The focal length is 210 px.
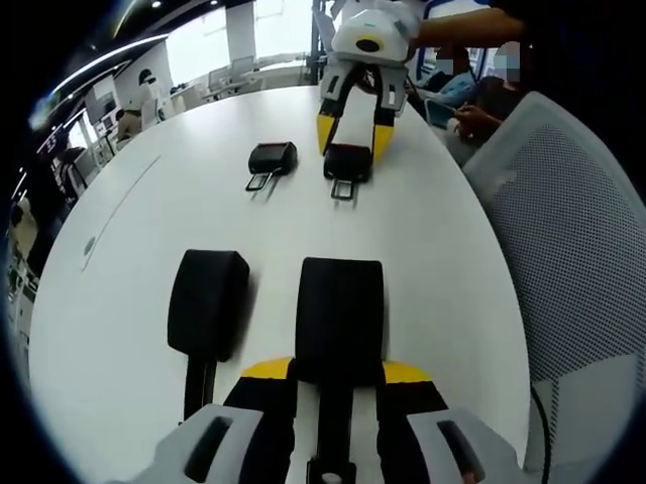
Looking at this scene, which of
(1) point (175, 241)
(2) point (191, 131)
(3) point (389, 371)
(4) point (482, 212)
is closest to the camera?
(3) point (389, 371)

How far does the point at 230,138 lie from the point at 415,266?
0.354 meters

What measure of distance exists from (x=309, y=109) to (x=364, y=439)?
20.07 inches

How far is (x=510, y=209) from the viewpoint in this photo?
0.195 m

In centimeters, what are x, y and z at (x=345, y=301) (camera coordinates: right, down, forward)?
(0.7, 2.3, 11.2)

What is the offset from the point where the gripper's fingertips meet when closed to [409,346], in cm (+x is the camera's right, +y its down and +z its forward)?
(5.0, 0.3, 1.8)

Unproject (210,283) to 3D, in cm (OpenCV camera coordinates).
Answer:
(-8.0, 1.7, 12.4)

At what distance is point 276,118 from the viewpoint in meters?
0.342

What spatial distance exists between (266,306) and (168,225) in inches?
6.53

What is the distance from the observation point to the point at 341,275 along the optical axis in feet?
0.389

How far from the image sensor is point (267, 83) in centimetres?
154.2

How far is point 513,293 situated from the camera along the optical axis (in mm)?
152

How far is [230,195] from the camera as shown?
214 mm

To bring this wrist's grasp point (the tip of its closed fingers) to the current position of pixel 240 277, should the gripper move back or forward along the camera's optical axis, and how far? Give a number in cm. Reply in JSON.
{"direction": "forward", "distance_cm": 2.6}

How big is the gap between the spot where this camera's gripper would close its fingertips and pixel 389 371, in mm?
35

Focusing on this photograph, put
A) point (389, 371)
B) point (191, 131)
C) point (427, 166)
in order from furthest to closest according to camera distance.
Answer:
point (191, 131)
point (427, 166)
point (389, 371)

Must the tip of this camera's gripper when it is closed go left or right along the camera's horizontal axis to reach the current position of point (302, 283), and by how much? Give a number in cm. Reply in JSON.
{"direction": "left", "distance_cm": 2.1}

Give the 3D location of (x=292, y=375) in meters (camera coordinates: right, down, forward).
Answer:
(-0.019, 0.056, 0.090)

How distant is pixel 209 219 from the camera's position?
194 mm

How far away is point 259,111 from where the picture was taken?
380 millimetres

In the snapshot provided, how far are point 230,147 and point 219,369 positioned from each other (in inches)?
12.30

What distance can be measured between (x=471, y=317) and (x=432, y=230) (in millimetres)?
89

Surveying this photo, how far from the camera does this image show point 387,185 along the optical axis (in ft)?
0.727

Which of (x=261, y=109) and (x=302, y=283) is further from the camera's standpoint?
(x=261, y=109)

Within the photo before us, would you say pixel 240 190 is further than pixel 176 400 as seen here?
Yes

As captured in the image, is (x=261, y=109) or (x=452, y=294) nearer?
(x=452, y=294)

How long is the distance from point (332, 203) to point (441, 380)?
18.1 cm
